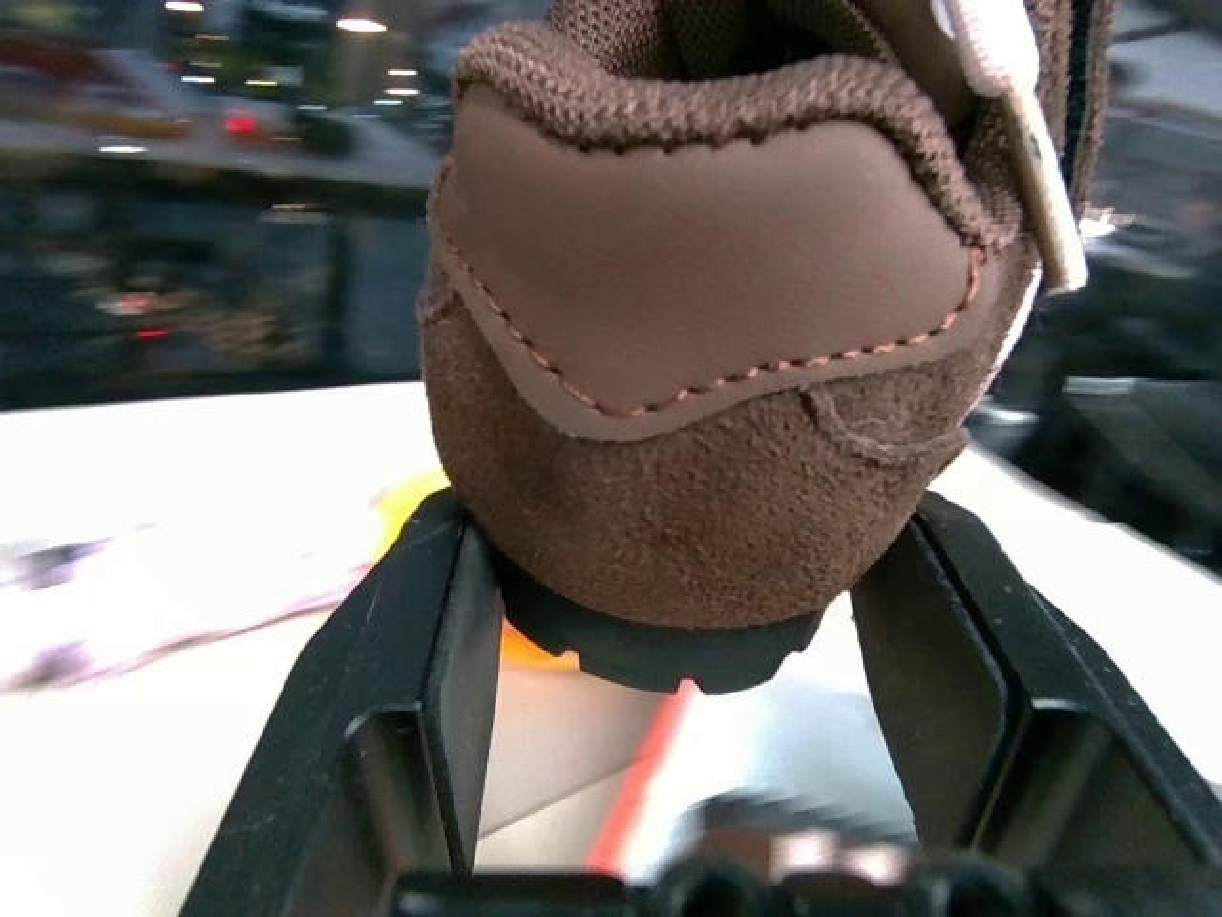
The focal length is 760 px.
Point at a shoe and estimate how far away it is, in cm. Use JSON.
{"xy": [732, 285], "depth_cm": 5.9}
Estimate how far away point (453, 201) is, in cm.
6.7
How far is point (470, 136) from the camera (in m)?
0.06
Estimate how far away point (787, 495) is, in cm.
6.6
